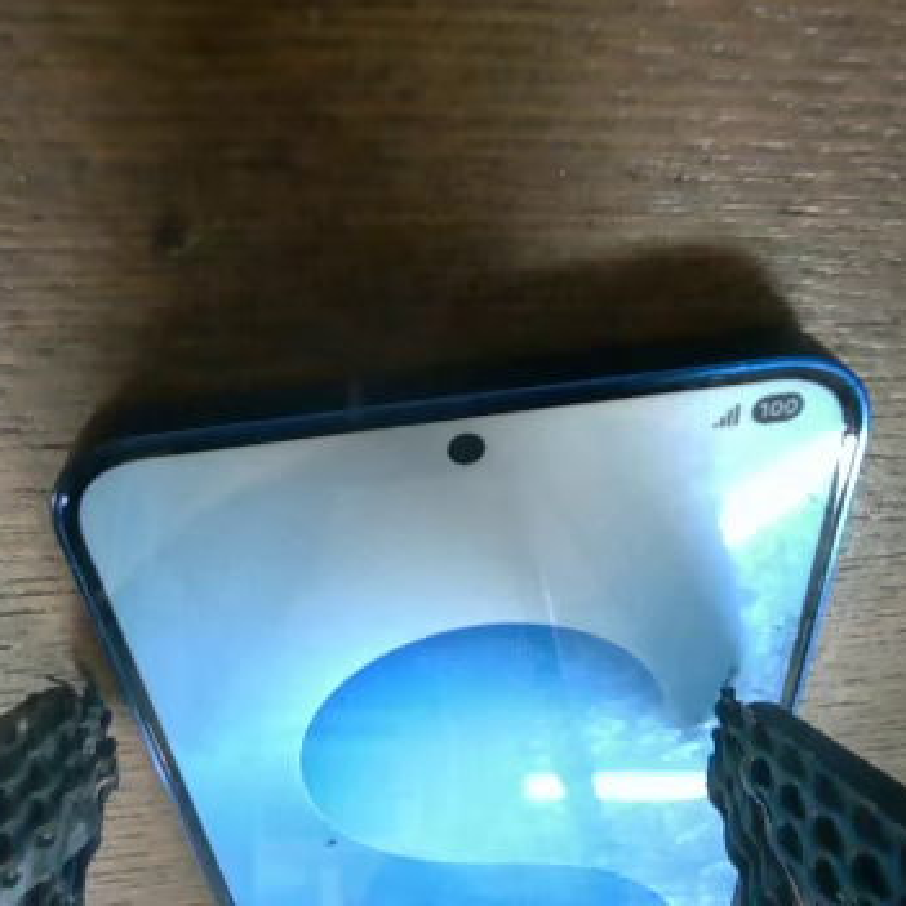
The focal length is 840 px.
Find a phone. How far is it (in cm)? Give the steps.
Location: (440, 582)
Endpoints: (112, 661), (818, 621)
Apparent size = √((818 − 112)² + (661 − 621)²) = 707 px
Actual size ≈ 7.8 cm
Distance from the camera = focal length × actual size / apparent size = 840 × 7.8 / 707 = 9.3 cm
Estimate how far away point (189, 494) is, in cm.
7.7
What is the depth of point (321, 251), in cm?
7.4
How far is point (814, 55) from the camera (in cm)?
7.0
